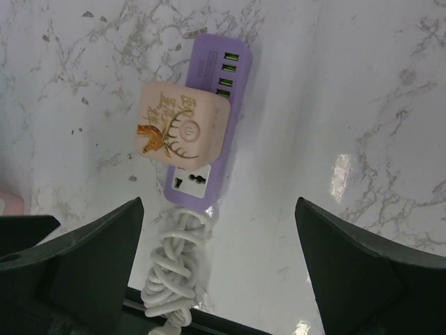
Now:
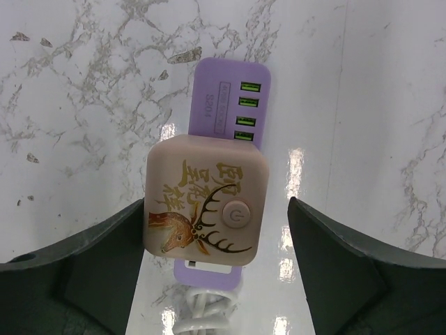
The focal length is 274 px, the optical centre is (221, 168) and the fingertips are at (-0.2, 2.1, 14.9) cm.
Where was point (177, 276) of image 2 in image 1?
[167, 197]
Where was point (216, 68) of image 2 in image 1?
[209, 40]
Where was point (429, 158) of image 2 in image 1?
[382, 132]
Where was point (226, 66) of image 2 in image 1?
[216, 40]
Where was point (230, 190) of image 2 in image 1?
[187, 114]
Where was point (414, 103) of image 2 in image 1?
[373, 84]
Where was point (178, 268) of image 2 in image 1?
[168, 189]
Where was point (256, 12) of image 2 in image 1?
[250, 2]
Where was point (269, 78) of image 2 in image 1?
[247, 52]
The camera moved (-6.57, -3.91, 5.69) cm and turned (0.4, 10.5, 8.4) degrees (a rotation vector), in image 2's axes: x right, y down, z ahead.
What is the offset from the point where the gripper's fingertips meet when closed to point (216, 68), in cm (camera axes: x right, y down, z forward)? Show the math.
In image 1: (209, 40)
Lens distortion: small
Corrected for the turn = (209, 40) rotated by (-0.4, -10.5, -8.4) degrees = (139, 45)
Parallax in x = 139 - 216 = -77 px
Pixels from centre = 139 - 221 = -82 px
Depth = (focal length * move right - pixels from centre * move ahead) / parallax = (274 * (-6.57) - (-82) * 5.69) / (-77) = (-1800.18 - (-466.58)) / (-77) = -1333.6 / (-77) = 17.3 cm
Right of the camera = (x - centre x) * depth / focal length = (216 - 221) * 17.3 / 274 = -0.3 cm
Down from the camera = (y - centre y) * depth / focal length = (68 - 168) * 17.3 / 274 = -6.3 cm
Offset = (right, down, depth) - fingertips = (-0.3, -6.3, 17.3) - (-0.2, 2.1, 14.9) = (-0.1, -8.4, 2.4) cm
Would closing now pinch that exact spot? no
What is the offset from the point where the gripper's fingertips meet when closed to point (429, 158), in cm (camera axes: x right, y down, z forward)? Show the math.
In image 1: (382, 132)
Lens distortion: small
Corrected for the turn = (382, 132) rotated by (-0.4, -10.5, -8.4) degrees = (314, 119)
Parallax in x = 314 - 429 = -115 px
Pixels from centre = 314 - 221 = 93 px
Depth = (focal length * move right - pixels from centre * move ahead) / parallax = (274 * (-6.57) - 93 * 5.69) / (-115) = (-1800.18 - 529.17) / (-115) = -2329.35 / (-115) = 20.3 cm
Right of the camera: about 15.7 cm
Down from the camera: about -0.7 cm
Offset = (right, down, depth) - fingertips = (15.7, -0.7, 20.3) - (-0.2, 2.1, 14.9) = (15.9, -2.8, 5.4) cm
Would closing now pinch that exact spot? no
